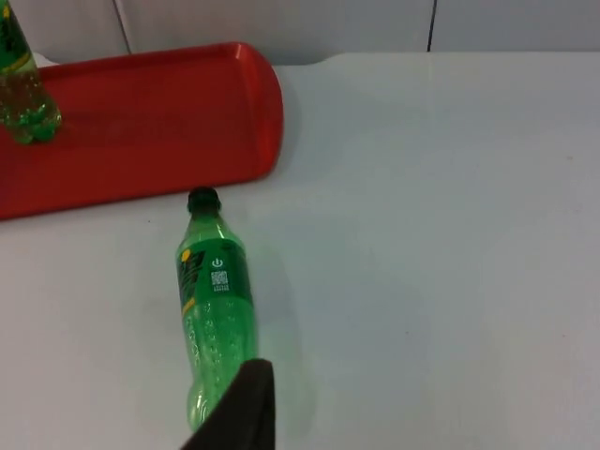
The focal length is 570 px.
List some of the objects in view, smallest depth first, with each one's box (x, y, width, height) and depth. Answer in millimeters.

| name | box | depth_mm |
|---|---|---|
| green plastic bottle | [176, 188, 81, 242] | 433 |
| green plastic bottle | [0, 0, 62, 143] | 627 |
| red tray | [0, 43, 283, 175] | 665 |

